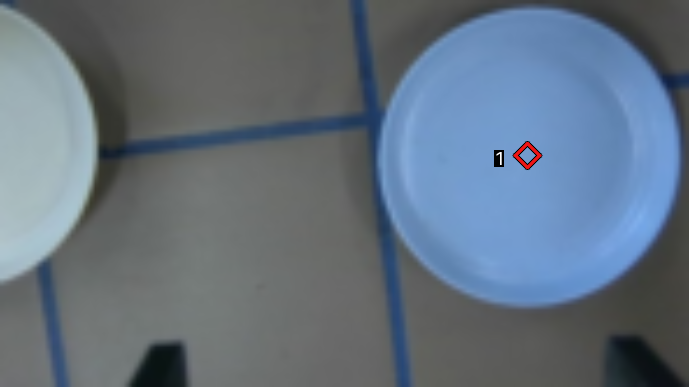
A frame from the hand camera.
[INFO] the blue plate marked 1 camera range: 18.8 inches
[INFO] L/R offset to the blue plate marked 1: right: 4.6 inches
